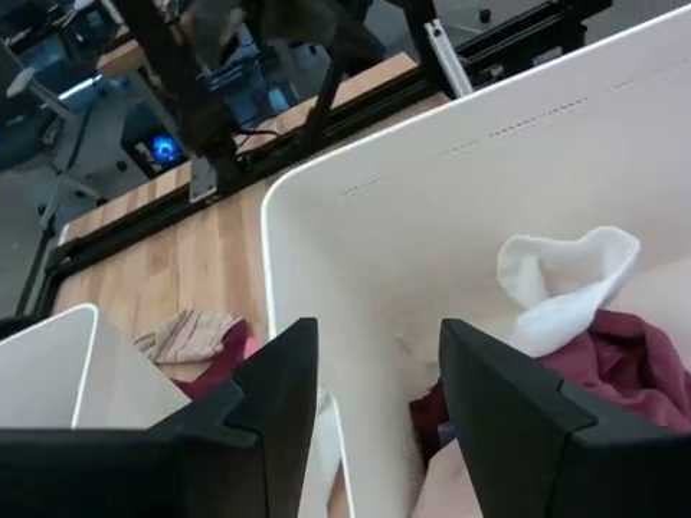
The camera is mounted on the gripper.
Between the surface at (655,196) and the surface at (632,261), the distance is 0.11 m.
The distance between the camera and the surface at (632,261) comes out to 0.22 m.
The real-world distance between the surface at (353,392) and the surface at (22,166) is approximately 3.25 m.
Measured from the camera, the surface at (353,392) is 0.26 m away.
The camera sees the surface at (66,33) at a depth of 3.47 m.
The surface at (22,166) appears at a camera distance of 2.77 m.
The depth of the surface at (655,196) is 0.30 m.
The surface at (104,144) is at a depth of 3.50 m.
